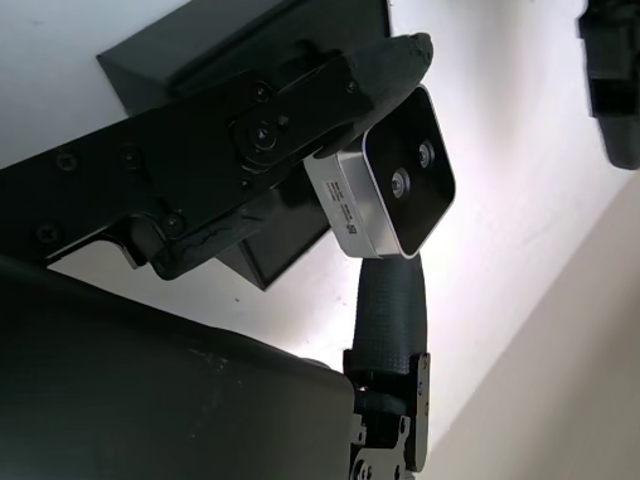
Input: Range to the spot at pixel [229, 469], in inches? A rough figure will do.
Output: Approx. 3 inches.
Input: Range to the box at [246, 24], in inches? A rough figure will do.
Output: Approx. 5 inches.
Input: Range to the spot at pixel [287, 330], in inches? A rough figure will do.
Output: Approx. 10 inches.
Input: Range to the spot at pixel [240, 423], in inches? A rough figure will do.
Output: Approx. 3 inches.
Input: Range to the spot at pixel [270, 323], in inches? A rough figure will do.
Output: Approx. 10 inches.
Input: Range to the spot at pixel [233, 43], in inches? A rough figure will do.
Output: Approx. 5 inches.
